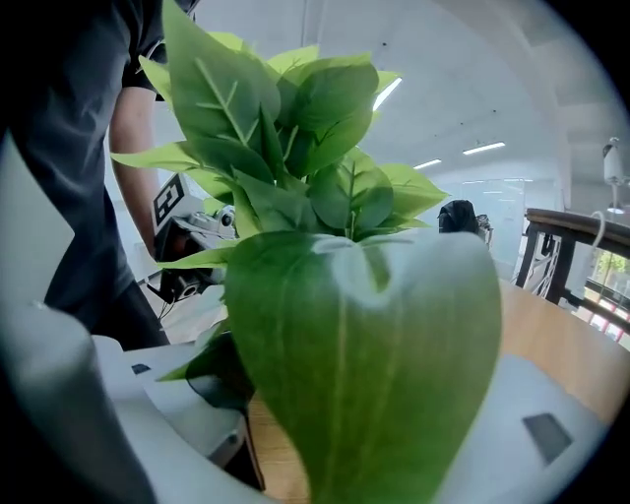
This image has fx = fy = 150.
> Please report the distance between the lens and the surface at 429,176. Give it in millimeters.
4321
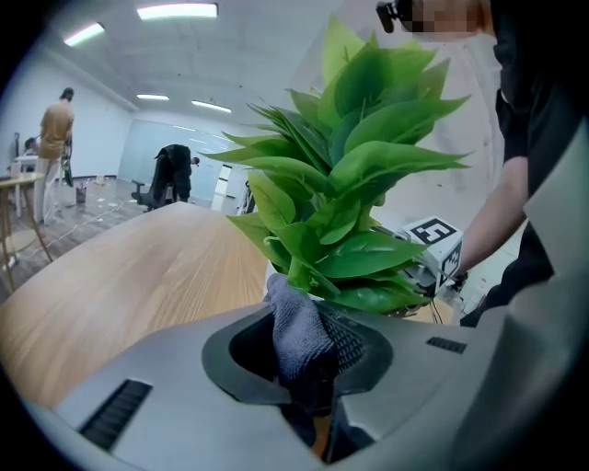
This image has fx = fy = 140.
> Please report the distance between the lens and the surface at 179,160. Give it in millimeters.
1241
